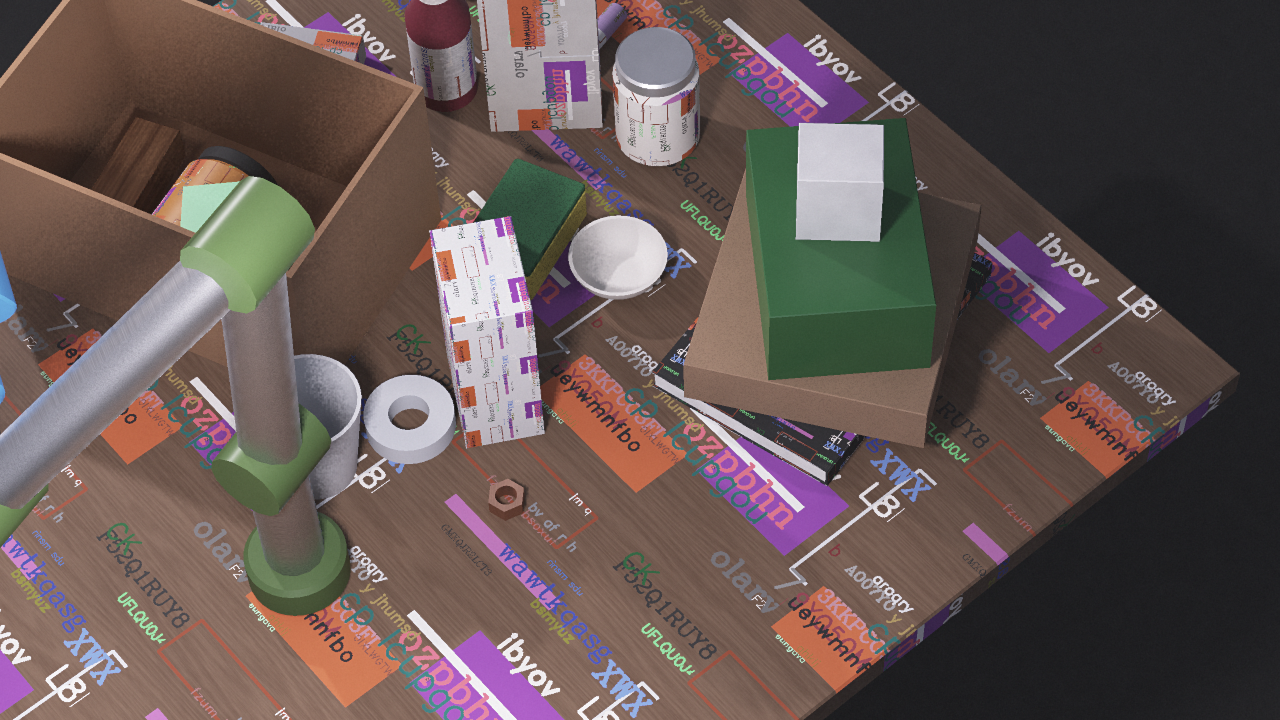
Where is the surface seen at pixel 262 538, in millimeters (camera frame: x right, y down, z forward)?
(-275, 130, 2165)

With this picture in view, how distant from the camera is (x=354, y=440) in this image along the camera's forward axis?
222.8cm

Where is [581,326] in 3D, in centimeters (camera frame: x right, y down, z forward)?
(-4.6, -2.7, 235.5)

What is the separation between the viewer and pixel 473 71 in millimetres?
2466

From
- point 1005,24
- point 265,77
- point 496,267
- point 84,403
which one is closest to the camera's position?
point 84,403

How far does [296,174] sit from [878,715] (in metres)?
0.811

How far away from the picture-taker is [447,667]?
86.08 inches

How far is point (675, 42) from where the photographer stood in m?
2.381

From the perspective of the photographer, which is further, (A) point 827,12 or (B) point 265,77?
(A) point 827,12

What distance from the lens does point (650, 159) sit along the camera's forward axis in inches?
95.63

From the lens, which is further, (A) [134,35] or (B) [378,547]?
(A) [134,35]

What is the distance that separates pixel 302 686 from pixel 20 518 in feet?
0.990

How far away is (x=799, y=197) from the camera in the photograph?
2.168 metres

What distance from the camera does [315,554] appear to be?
2186 mm

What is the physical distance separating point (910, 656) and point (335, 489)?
0.806 metres

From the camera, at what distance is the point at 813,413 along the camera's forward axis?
88.97 inches

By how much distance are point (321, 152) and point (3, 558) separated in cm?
42.3

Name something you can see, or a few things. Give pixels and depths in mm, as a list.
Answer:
- box [488,331]: 2171 mm
